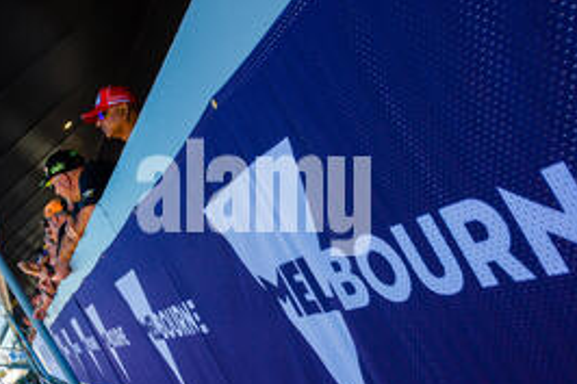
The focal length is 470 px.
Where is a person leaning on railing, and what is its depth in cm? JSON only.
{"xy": [77, 198], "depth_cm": 316.9}
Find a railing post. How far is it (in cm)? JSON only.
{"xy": [35, 322], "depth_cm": 501.2}
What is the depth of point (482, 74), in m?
1.007
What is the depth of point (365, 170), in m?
1.194
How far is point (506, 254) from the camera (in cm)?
104.0
